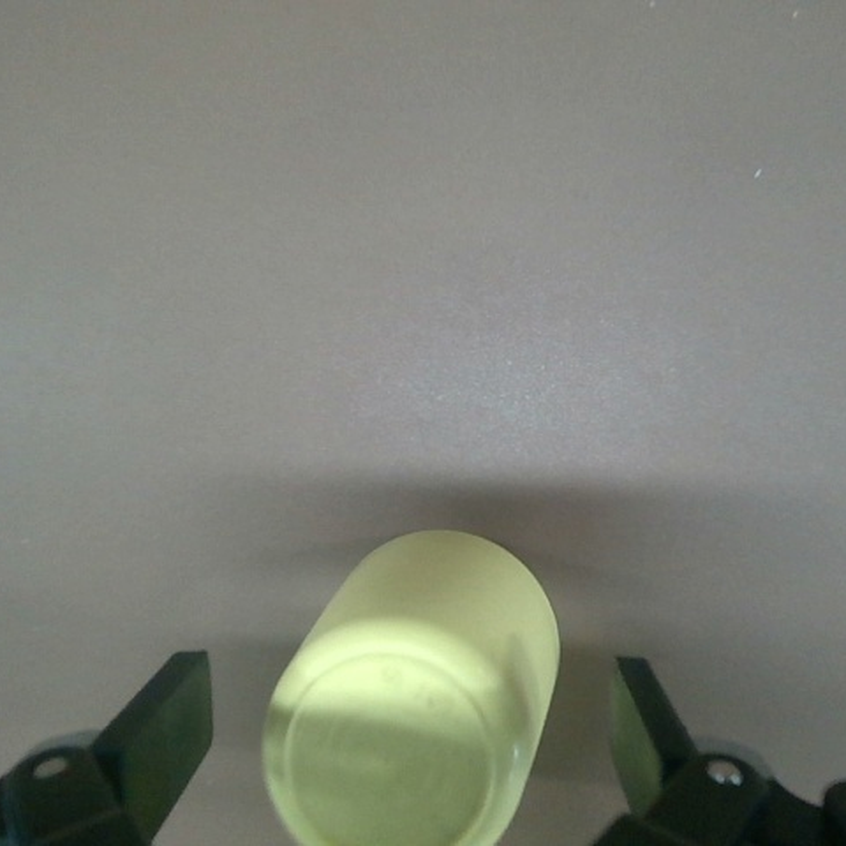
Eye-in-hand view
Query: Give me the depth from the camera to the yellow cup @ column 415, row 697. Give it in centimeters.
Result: 13.7 centimetres.
